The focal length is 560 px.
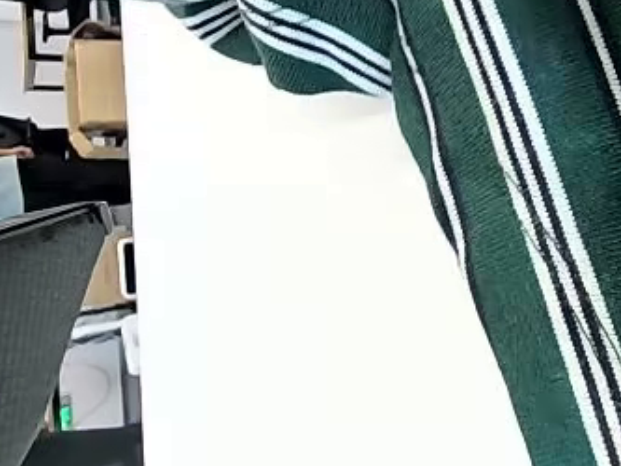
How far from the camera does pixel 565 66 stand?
8.9 cm

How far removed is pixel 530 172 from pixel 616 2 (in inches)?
1.18

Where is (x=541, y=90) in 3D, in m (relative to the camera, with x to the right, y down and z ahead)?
(0.039, -0.024, 0.092)

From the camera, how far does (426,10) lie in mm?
101

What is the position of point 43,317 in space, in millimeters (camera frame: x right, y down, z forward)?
(-36, 11, 82)

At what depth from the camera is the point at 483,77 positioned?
3.80 inches

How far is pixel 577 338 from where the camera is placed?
0.10 m

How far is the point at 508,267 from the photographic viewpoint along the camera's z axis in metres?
0.10

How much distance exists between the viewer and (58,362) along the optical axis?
0.09 meters

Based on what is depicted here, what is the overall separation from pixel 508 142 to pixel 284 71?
0.233 ft

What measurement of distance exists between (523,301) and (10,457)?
0.266 ft

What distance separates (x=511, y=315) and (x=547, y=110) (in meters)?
0.04

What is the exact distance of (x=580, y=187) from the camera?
9.1cm

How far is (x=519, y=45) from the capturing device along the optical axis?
0.09 meters

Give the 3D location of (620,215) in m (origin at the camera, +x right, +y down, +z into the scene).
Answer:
(0.050, -0.003, 0.089)

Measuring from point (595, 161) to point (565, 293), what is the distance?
23 millimetres

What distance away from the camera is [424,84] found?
0.10 meters
